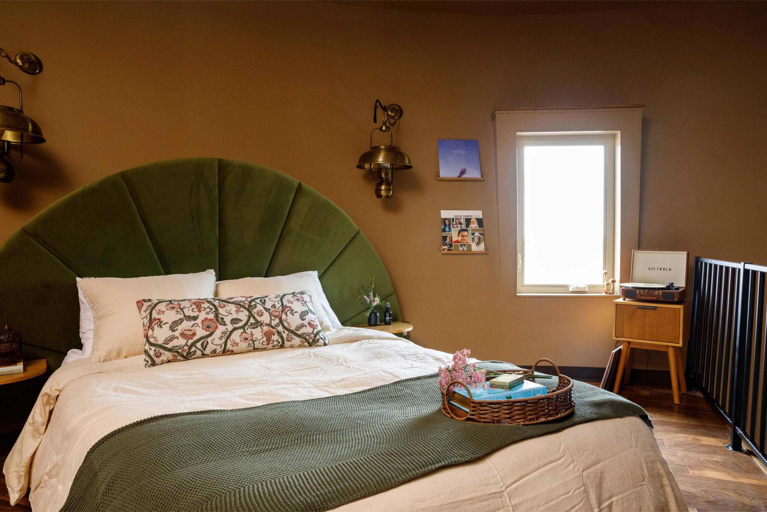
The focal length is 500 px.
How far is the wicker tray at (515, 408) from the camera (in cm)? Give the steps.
Edges: (444, 413), (573, 382)
Real span: about 38.9 cm
Span in the image = sqrt((573 - 444)^2 + (413 - 382)^2) = 133 px
Distance = focal length * real span / span in the image = 500 * 38.9 / 133 = 146.2 cm
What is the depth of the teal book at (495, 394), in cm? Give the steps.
Edges: (450, 398), (547, 392)
Real span: about 29.8 cm
Span in the image = sqrt((547 - 450)^2 + (398 - 392)^2) = 97 px
Distance = focal length * real span / span in the image = 500 * 29.8 / 97 = 153.6 cm
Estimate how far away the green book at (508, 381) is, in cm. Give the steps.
Edges: (489, 381), (523, 381)
Real span: about 10.9 cm
Span in the image = 523 - 489 = 34 px
Distance = focal length * real span / span in the image = 500 * 10.9 / 34 = 160.3 cm
